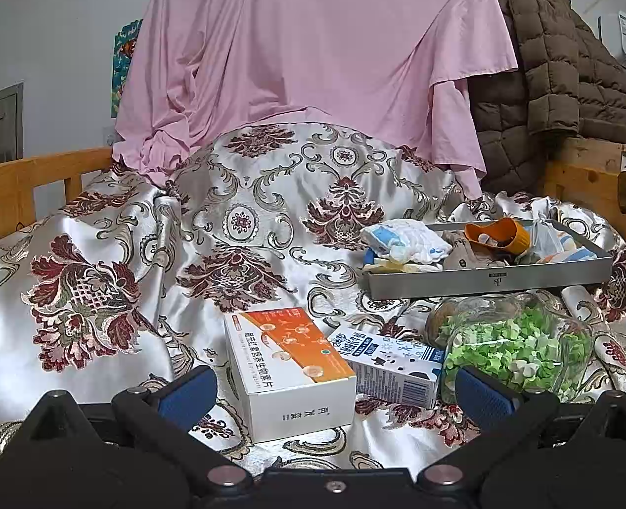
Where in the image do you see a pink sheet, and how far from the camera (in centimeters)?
[312, 53], 107.2 centimeters

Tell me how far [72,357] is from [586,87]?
1.147m

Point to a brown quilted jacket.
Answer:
(559,87)

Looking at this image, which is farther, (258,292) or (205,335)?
(258,292)

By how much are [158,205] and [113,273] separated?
0.619 ft

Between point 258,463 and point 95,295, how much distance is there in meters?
0.187

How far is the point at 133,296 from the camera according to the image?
1.149ft

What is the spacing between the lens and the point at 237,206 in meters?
0.658

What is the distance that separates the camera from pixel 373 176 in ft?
2.445

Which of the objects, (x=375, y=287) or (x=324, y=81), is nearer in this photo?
(x=375, y=287)

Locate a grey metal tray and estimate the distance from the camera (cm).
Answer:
(490, 280), 42.9 cm

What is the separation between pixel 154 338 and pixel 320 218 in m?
0.479

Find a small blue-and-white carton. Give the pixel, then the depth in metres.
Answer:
(389, 367), 0.291 metres

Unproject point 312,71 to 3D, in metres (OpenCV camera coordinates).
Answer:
(-0.008, -0.582, 1.079)

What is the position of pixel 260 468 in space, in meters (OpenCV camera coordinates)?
(-0.033, 0.124, 0.188)

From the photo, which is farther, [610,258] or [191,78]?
[191,78]

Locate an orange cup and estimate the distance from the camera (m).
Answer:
(498, 236), 0.483 m

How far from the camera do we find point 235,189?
2.243 feet

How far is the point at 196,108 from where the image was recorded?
1063 millimetres

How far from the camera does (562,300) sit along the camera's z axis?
40.6cm

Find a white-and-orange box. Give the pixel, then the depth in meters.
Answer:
(288,369), 0.243 meters

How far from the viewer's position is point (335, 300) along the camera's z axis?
0.473 m

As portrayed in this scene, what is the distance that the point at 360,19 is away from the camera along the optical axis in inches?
41.54
